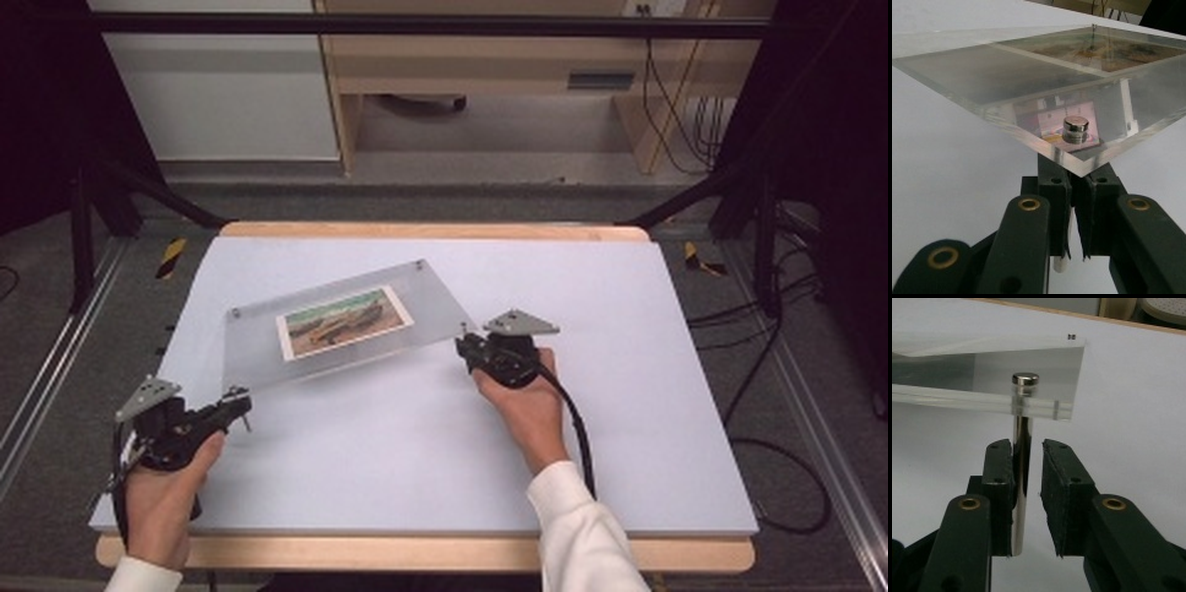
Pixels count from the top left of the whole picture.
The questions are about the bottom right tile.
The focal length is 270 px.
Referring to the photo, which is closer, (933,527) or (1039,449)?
(933,527)

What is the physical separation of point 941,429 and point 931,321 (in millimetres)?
223

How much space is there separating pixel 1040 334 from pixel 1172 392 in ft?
0.51

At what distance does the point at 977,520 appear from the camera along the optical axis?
6.0cm

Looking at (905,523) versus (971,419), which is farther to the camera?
(971,419)

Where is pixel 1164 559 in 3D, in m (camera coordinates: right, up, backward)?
(0.023, -0.021, -0.053)

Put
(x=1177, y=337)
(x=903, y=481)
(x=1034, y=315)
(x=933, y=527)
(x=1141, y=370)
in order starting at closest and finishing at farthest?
(x=933, y=527), (x=903, y=481), (x=1141, y=370), (x=1177, y=337), (x=1034, y=315)

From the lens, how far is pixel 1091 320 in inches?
12.67

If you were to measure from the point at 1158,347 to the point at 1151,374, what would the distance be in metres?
0.05

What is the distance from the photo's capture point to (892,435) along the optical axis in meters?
0.19

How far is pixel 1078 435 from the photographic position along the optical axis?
19.1 cm

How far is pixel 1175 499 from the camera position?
156 millimetres

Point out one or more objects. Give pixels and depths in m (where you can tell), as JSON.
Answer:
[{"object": "shiny metal post", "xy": [1022, 464], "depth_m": 0.088}, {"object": "plate", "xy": [897, 372]}]

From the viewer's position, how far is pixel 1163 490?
0.16 meters

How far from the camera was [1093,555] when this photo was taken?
71mm

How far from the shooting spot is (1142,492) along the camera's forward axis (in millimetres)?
159

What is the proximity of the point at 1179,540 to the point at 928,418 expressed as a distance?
184mm

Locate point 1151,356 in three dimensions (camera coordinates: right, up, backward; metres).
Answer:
(0.103, 0.083, -0.262)
